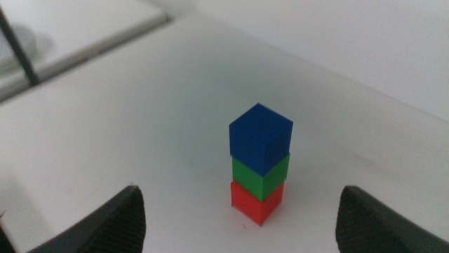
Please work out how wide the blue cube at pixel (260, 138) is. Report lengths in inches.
2.9 inches.

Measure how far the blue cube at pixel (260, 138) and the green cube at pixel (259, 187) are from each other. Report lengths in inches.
2.7 inches.

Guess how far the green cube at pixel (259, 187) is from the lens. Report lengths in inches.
14.4 inches.

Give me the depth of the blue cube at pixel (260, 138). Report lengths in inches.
13.0 inches.

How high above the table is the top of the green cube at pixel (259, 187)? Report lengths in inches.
3.5 inches.

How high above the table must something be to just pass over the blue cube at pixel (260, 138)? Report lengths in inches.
5.8 inches.

